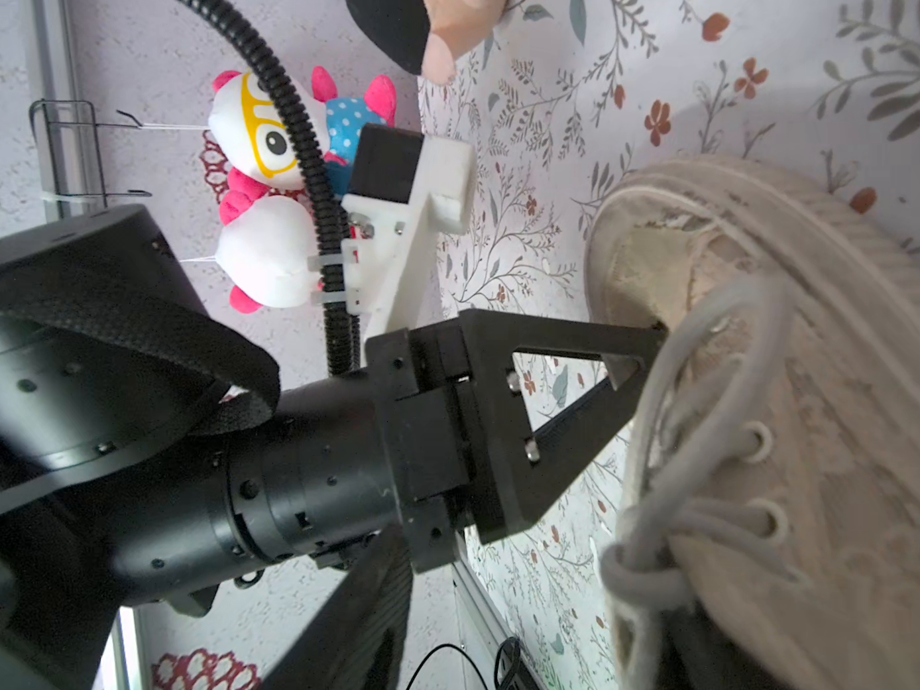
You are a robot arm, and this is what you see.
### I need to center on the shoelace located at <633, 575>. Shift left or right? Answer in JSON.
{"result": "right"}

